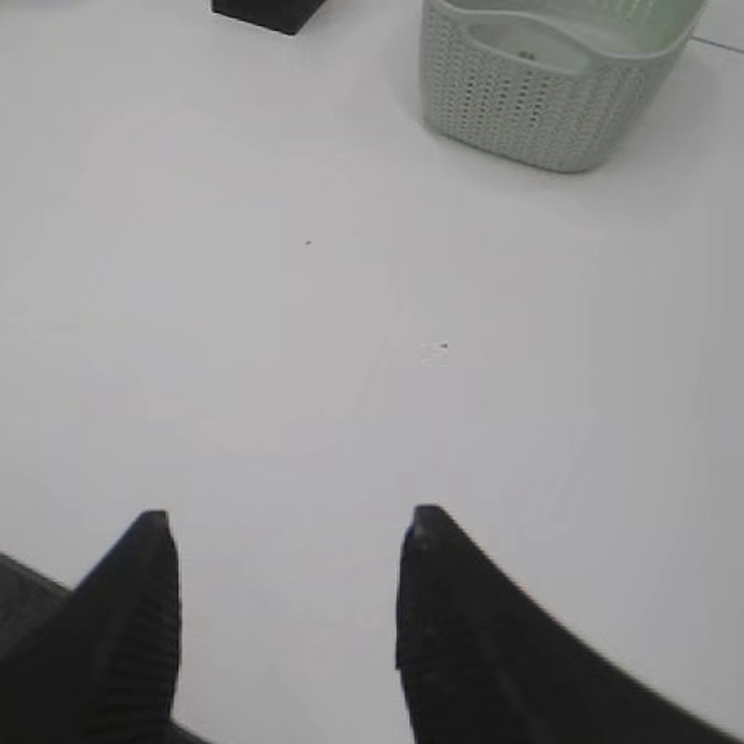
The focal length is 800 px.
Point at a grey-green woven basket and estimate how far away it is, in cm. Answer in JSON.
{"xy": [549, 76], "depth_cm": 45.1}
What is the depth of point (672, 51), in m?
0.432
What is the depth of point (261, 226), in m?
0.474
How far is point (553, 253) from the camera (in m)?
0.468
